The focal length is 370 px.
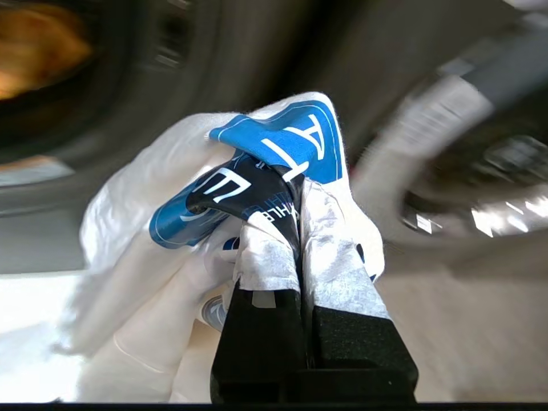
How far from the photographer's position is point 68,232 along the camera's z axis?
53.7 cm

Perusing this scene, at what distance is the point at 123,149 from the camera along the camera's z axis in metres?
0.435

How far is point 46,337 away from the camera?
66.7 cm

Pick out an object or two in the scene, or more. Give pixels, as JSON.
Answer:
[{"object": "white garment", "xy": [150, 229]}]

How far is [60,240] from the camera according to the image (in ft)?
1.850
